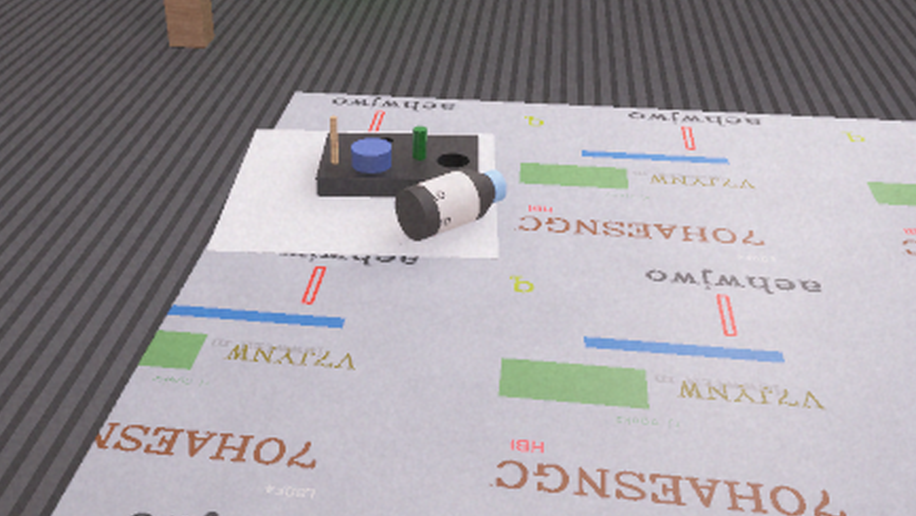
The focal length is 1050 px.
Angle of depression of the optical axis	31°
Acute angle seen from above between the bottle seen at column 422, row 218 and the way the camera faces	51°
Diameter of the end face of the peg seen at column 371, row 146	39 millimetres
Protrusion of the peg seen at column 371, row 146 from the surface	19 millimetres
